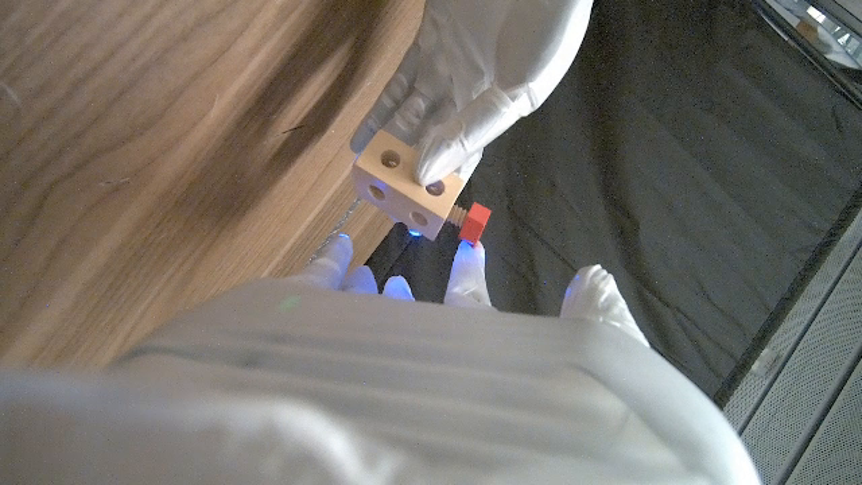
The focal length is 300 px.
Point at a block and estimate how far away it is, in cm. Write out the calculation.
Position in the image: (407, 178)
Opposite edges: (359, 157), (449, 213)
Span in the image = √((449 - 359)² + (213 - 157)²) = 106 px
True span ≈ 6.3 cm
Distance = focal length × true span / span in the image = 300 × 6.3 / 106 = 17.8 cm
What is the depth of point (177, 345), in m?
0.061
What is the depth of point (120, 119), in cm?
14.4
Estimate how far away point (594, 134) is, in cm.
72.4
